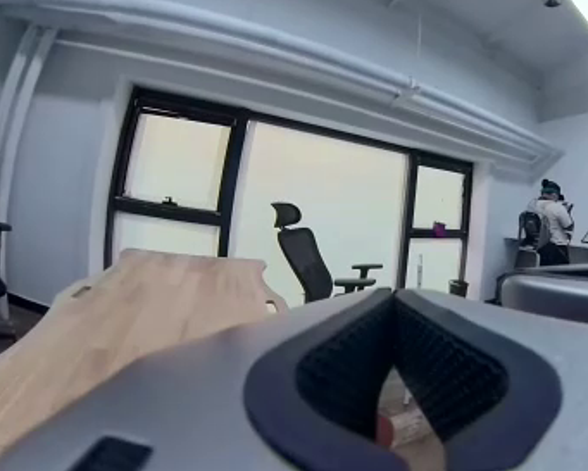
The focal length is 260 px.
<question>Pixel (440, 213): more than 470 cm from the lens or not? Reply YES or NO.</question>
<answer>NO</answer>
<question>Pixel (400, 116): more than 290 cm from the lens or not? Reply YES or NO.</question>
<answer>NO</answer>
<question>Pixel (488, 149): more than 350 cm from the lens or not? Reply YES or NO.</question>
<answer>NO</answer>
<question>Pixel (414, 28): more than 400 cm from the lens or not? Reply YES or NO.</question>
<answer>NO</answer>
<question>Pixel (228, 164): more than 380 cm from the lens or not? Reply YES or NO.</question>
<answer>NO</answer>
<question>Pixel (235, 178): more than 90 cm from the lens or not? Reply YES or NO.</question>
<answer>YES</answer>
